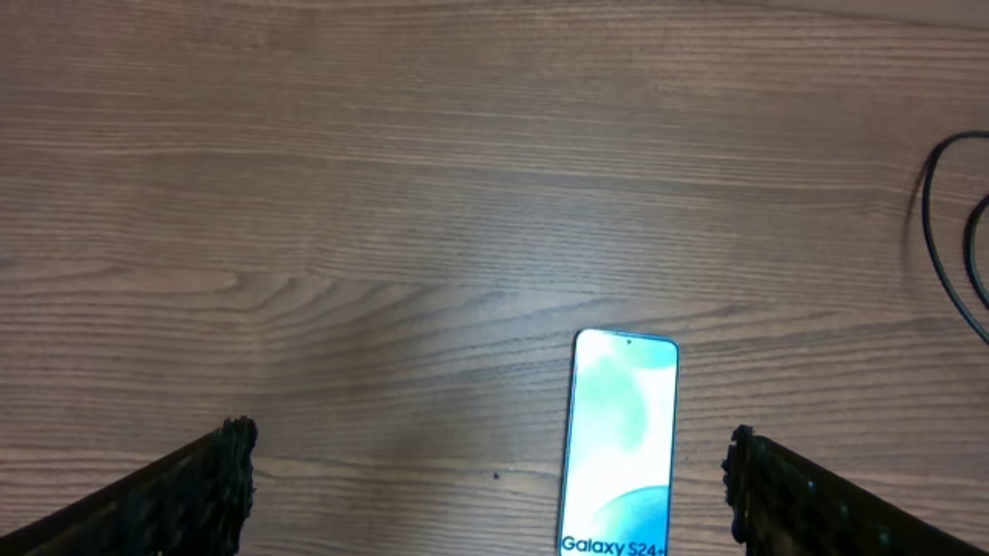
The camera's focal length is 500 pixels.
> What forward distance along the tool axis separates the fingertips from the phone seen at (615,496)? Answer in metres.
0.170 metres
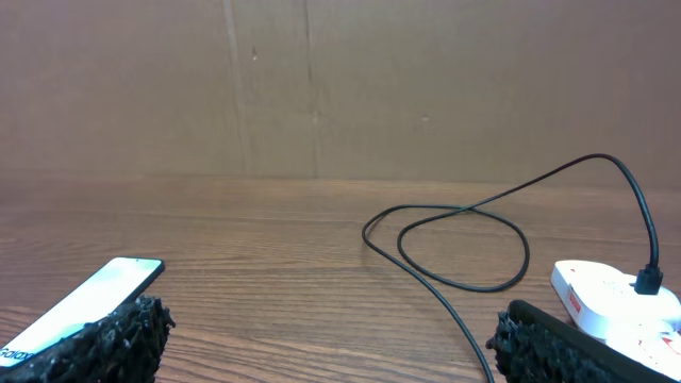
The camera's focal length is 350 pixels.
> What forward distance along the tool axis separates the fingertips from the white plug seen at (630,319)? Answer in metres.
0.124 metres
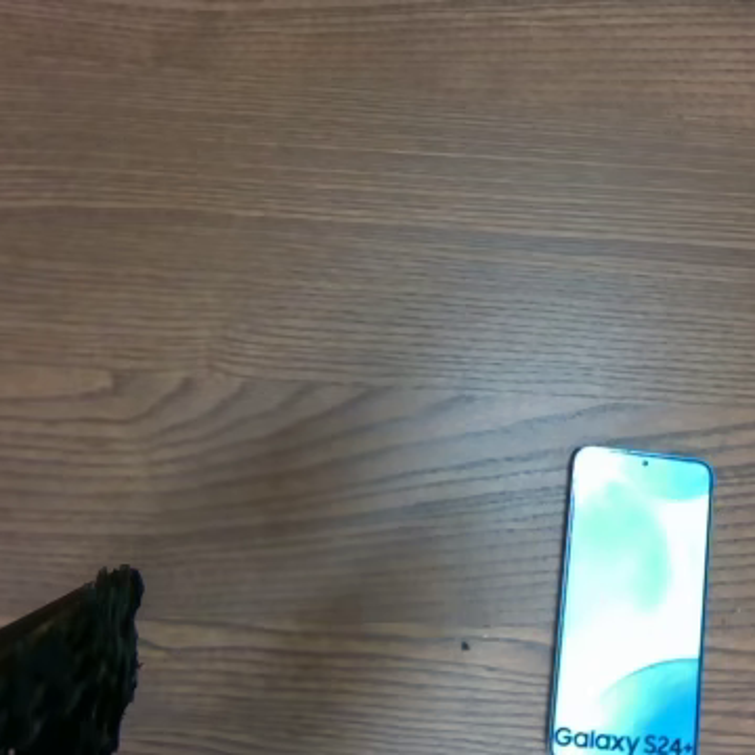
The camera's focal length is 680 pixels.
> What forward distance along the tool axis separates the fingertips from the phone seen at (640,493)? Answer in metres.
0.221 metres
